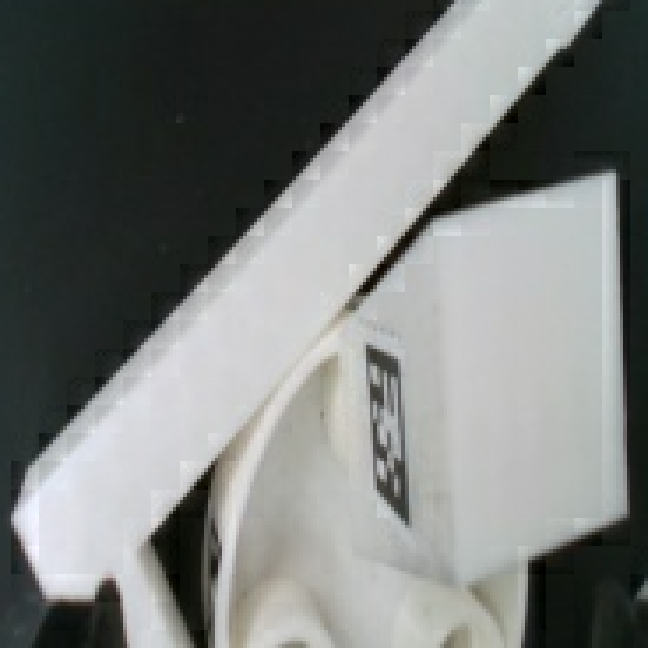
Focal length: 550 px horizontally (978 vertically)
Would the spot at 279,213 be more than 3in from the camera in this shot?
Yes

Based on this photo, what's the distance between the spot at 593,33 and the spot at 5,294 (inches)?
8.3in

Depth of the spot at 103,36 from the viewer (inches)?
6.3in

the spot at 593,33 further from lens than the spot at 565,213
Yes

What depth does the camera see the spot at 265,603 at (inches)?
6.5in

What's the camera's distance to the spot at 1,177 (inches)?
6.1in

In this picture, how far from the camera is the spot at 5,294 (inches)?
6.1in

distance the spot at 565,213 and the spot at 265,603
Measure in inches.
4.2in

